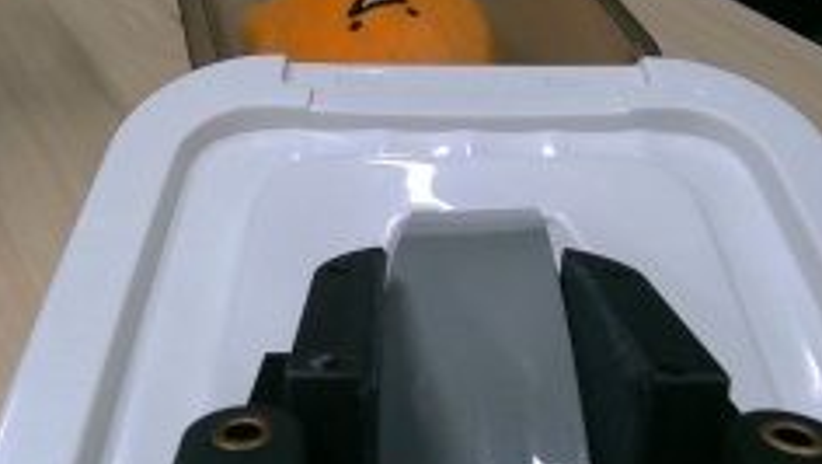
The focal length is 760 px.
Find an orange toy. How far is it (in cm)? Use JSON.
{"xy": [374, 8], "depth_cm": 33.3}
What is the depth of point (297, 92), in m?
0.178
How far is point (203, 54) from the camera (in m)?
0.276
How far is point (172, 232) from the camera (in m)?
0.155
